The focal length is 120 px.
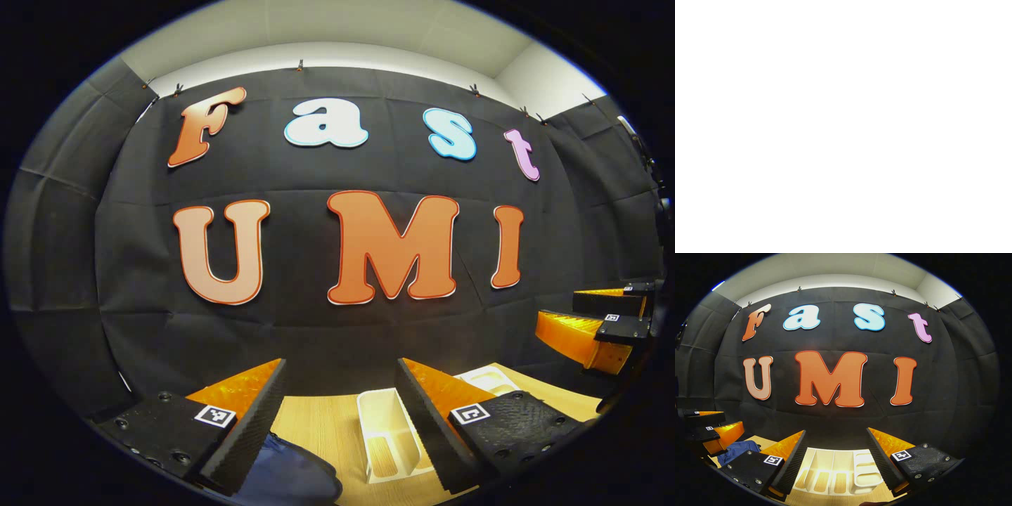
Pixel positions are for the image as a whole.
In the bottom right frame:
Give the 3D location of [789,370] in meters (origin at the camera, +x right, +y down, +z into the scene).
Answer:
(-0.283, -0.055, 0.540)

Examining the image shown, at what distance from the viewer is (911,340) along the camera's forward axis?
1.843 feet

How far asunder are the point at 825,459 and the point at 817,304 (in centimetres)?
96.5

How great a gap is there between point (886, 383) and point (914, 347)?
0.330 metres

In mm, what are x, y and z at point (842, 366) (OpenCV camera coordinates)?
(-5, -71, 535)

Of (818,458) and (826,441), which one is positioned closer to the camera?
(818,458)

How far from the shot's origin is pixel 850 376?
0.537m

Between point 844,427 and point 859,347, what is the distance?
488mm

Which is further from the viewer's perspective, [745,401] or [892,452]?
[745,401]

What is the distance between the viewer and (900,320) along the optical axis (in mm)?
565

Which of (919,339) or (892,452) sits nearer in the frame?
(892,452)

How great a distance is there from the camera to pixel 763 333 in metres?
0.537

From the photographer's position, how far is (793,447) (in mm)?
88

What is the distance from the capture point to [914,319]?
566 mm

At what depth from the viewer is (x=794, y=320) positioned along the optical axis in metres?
0.550

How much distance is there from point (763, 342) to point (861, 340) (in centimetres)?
59.4

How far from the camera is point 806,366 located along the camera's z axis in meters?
0.533
